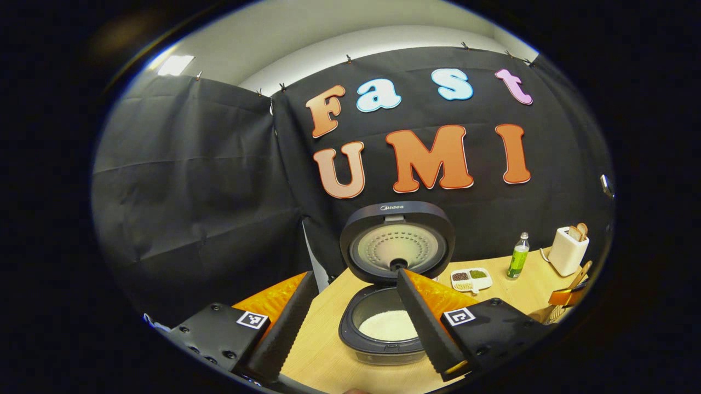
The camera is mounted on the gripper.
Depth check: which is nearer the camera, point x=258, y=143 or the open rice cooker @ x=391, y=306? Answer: The open rice cooker @ x=391, y=306
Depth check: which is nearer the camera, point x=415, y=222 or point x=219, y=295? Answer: Point x=415, y=222
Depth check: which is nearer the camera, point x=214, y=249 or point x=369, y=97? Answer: Point x=214, y=249
